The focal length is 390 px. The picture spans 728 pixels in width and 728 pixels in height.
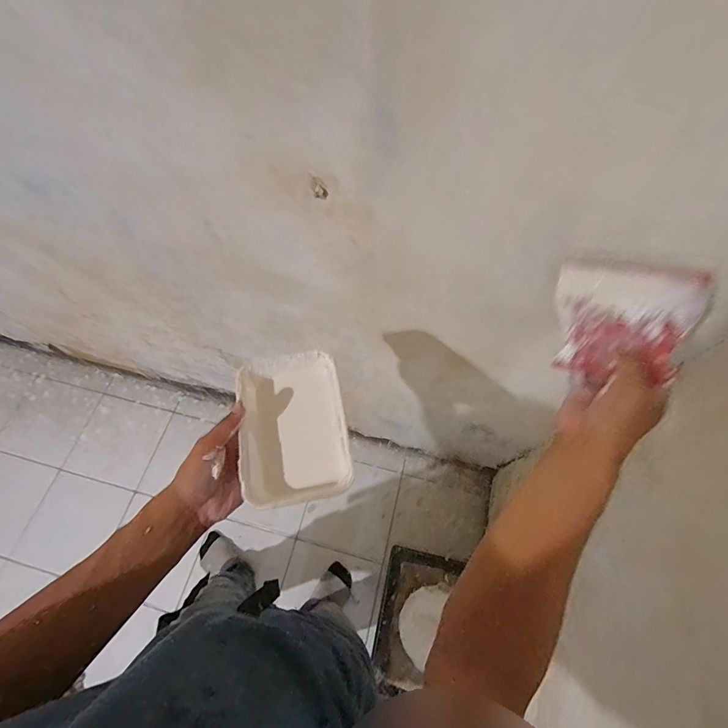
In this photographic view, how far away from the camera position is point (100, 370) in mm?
1539

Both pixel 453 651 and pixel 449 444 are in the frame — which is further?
pixel 449 444

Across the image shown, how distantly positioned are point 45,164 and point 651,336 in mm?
879

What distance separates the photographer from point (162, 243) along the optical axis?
706 millimetres

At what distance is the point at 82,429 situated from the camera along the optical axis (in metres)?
1.514

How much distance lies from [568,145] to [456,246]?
0.147 metres

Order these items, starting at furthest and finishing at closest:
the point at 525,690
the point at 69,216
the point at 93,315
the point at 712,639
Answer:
the point at 93,315
the point at 69,216
the point at 712,639
the point at 525,690

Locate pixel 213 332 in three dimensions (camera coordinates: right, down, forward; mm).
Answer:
(-367, -77, 943)

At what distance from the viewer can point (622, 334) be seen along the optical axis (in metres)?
0.391

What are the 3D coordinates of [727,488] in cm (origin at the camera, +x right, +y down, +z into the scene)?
(40.2, 13.8, 42.7)

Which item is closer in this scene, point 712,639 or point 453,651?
point 453,651

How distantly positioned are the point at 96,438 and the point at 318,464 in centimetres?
146.5

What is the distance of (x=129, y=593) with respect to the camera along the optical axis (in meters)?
0.375

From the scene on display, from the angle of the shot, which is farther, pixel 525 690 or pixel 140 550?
pixel 140 550

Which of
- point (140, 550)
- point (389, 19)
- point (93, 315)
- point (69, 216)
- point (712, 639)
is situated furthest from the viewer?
point (93, 315)

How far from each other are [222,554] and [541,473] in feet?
4.076

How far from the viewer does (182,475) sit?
1.332 ft

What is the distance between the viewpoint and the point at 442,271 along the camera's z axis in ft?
1.690

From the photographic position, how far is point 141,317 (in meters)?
0.997

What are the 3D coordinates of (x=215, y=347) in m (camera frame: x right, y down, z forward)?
(-0.385, -0.044, 1.001)

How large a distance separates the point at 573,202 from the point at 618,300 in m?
0.109

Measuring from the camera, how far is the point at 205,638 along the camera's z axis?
46.4 cm

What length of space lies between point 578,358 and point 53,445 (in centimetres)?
185.9
